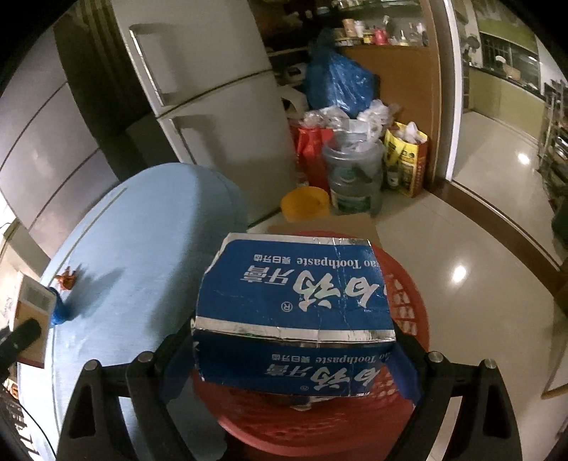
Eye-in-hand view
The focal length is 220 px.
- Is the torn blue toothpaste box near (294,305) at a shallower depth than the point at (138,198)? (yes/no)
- yes
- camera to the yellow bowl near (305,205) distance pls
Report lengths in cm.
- around 90.4 cm
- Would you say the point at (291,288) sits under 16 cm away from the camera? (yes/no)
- yes
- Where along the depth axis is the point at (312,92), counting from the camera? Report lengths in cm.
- around 100.5 cm
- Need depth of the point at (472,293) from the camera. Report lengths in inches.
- around 24.6 in
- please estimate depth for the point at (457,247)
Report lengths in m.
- around 0.771 m
